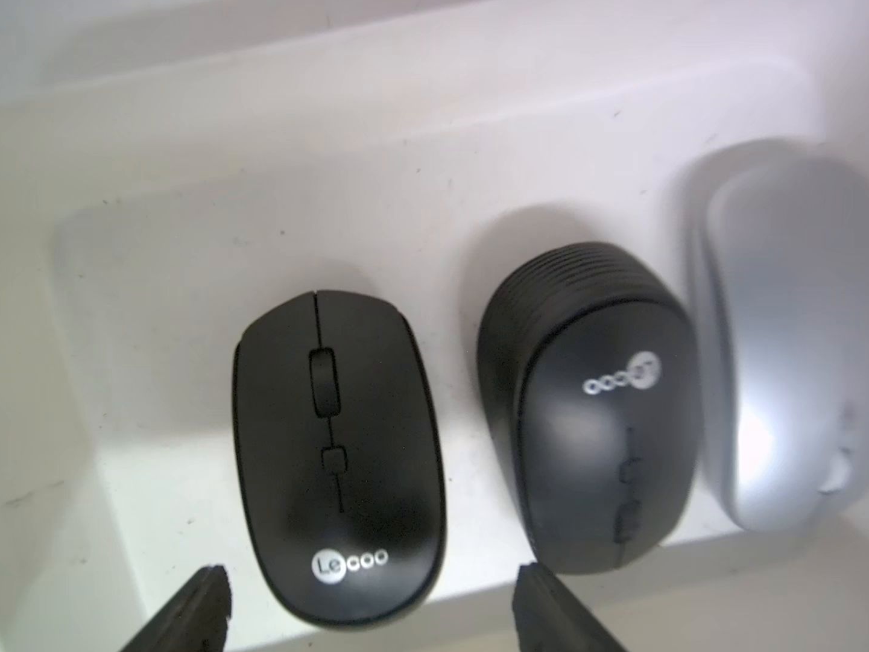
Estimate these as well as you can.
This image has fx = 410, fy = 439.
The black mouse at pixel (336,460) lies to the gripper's left.
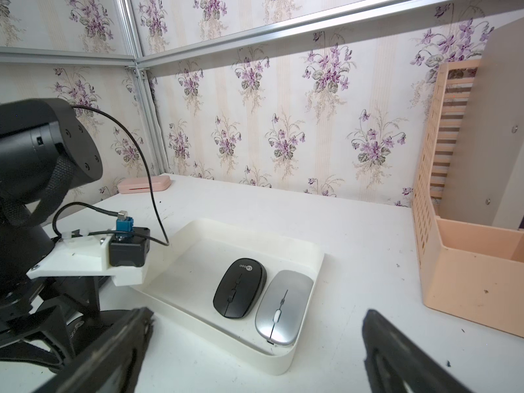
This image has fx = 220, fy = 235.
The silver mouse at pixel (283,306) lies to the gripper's right.
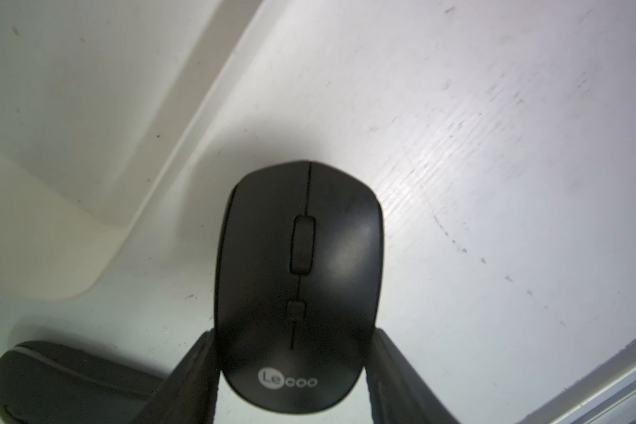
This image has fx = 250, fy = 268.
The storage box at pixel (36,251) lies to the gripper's left.
